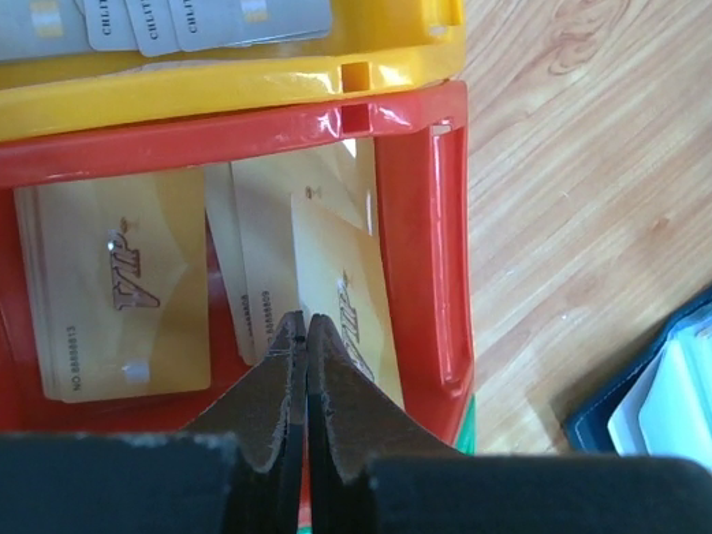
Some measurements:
Seen from the camera, pixel <462, 284> lies at a depth of twenty-two centimetres.
Pixel <688, 157> sits twenty-eight centimetres from the camera.
Of pixel <626, 353> and pixel <118, 236>, the more distant from the viewpoint is pixel <626, 353>.
